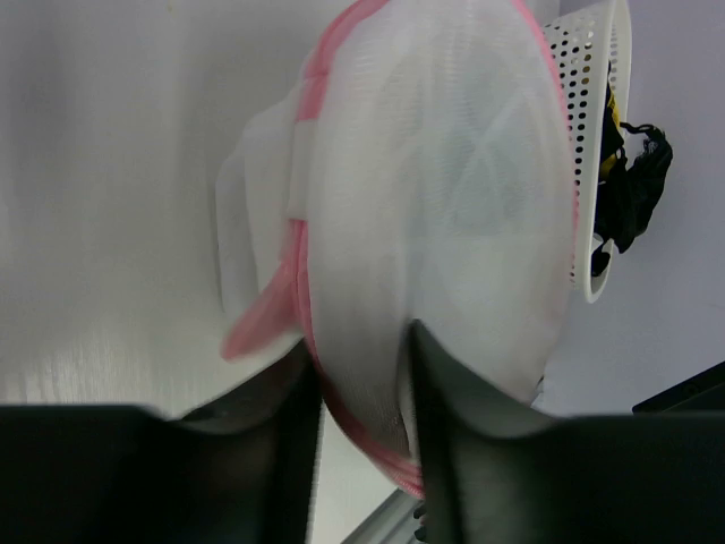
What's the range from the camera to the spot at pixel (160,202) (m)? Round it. 0.17m
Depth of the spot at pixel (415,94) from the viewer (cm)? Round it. 13cm
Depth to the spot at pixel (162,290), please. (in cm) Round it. 17cm
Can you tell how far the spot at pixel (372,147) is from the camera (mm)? 121mm
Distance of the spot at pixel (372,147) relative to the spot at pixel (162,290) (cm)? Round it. 10cm
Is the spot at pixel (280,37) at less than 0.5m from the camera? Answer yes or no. yes
